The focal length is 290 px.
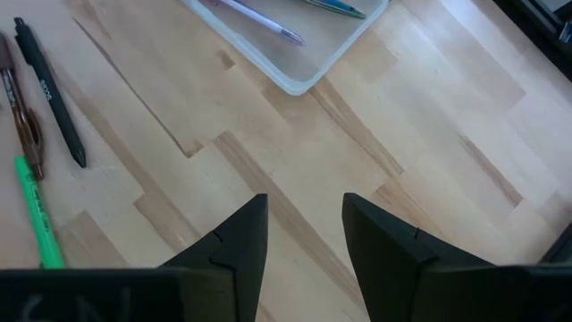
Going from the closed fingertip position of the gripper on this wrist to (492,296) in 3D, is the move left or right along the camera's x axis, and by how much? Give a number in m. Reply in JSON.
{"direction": "right", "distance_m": 0.021}

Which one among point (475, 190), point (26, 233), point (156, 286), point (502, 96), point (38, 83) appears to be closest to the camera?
point (156, 286)

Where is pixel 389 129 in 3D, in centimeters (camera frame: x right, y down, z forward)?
(9.9, -2.9, 27.6)

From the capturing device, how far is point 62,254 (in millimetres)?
225

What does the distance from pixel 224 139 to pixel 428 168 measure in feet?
0.628

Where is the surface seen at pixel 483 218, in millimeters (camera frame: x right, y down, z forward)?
(186, 56, 271)

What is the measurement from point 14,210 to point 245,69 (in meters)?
0.219

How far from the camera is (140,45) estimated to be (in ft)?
0.861

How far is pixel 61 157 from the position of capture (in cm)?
23.7

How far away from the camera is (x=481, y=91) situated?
0.972ft

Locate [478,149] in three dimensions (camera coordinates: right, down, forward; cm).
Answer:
(19.0, -1.0, 28.4)

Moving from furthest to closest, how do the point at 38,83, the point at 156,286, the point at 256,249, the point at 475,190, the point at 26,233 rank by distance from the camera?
1. the point at 475,190
2. the point at 38,83
3. the point at 26,233
4. the point at 256,249
5. the point at 156,286

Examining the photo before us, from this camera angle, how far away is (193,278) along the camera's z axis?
3.6 centimetres

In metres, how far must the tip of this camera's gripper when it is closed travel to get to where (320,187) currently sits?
0.151

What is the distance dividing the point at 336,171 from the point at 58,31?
0.277 metres

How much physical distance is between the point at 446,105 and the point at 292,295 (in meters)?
0.232

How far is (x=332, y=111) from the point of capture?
0.273 metres

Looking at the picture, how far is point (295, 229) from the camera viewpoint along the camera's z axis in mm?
249

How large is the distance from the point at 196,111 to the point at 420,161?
0.212 m

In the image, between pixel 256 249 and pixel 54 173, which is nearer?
pixel 256 249

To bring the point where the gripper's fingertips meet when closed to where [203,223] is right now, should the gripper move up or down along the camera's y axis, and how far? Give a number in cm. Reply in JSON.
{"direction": "down", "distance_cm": 3.4}

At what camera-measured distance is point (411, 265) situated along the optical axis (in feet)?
0.207

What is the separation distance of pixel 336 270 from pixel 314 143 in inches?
4.40

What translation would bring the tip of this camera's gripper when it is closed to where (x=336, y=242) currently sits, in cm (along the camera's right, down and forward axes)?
(3.4, 5.3, 14.2)

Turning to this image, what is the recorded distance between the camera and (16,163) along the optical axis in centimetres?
22.6

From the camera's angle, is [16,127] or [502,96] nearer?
[16,127]
